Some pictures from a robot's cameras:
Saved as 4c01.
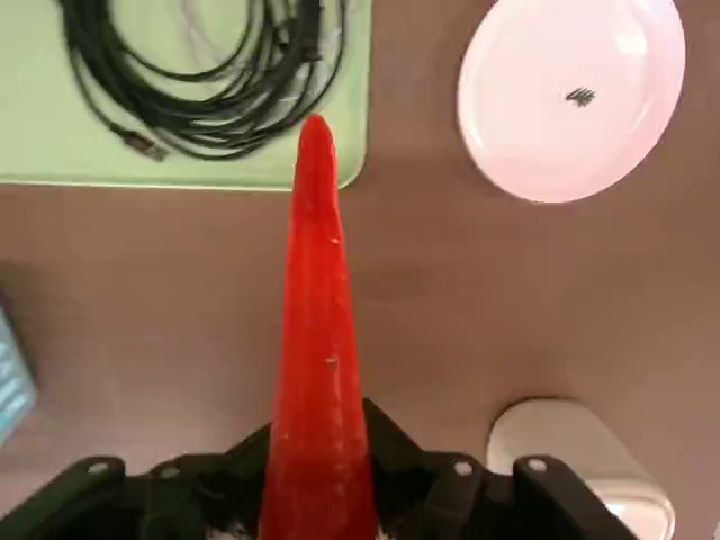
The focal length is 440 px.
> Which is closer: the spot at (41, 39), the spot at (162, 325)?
The spot at (41, 39).
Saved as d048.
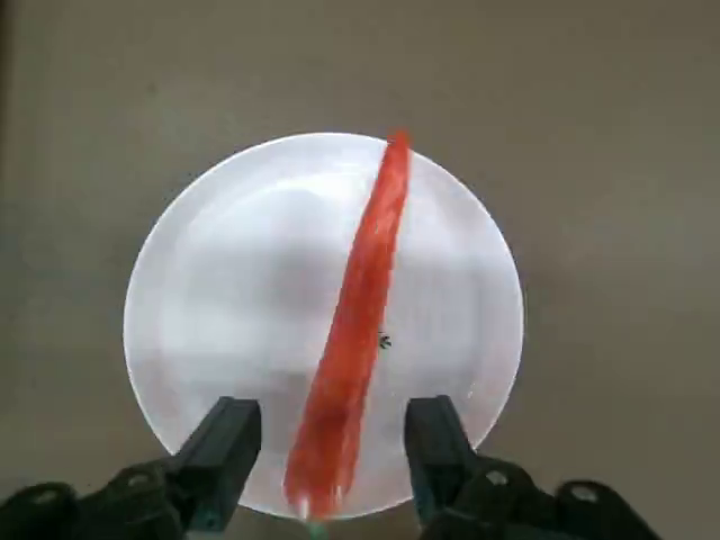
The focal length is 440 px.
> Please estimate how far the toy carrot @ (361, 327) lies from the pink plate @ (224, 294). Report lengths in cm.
Approx. 6.6 cm.
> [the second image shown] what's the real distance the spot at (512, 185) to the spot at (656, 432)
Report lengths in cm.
Approx. 16.6 cm.
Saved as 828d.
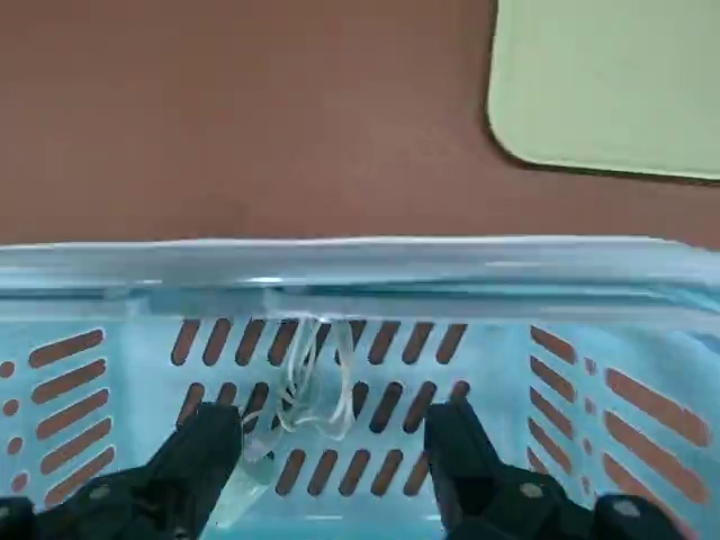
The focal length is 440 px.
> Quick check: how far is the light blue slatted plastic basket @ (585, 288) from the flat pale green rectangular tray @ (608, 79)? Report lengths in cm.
Approx. 22.2 cm.
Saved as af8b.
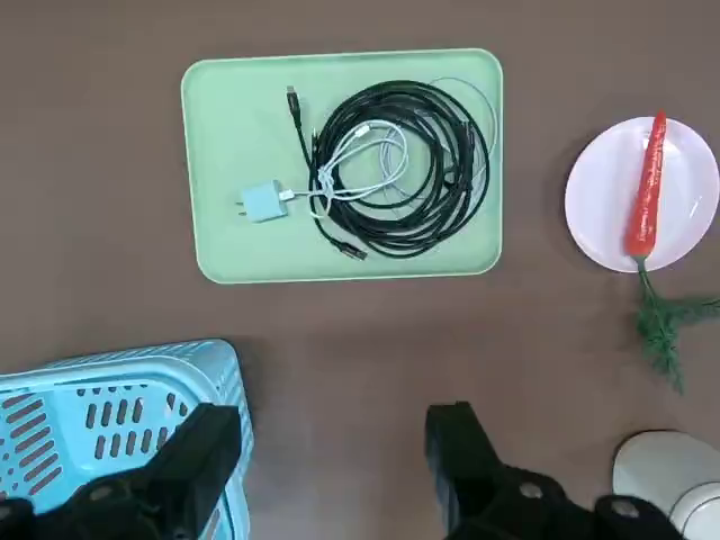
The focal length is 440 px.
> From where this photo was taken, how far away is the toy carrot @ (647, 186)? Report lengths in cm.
Approx. 51.1 cm.
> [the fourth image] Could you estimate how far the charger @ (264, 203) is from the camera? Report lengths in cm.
Approx. 52.8 cm.
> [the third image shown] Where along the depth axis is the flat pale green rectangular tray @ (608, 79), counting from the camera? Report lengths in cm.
Approx. 25.5 cm.
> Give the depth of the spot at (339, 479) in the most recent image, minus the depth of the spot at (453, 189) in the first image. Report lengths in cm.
20.4 cm.
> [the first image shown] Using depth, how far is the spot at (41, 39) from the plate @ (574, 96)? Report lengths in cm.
Approx. 42.9 cm.
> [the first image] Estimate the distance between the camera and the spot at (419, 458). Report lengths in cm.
Approx. 10.6 cm.
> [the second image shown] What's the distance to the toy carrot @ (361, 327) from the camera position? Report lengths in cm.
Approx. 20.4 cm.
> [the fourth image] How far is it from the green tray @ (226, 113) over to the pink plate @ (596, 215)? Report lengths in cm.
Approx. 46.8 cm.
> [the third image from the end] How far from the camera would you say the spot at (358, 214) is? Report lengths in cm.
Approx. 20.7 cm.
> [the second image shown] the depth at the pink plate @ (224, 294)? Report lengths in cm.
Approx. 20.4 cm.
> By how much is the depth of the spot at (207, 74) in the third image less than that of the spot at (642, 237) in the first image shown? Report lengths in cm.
15.9 cm.
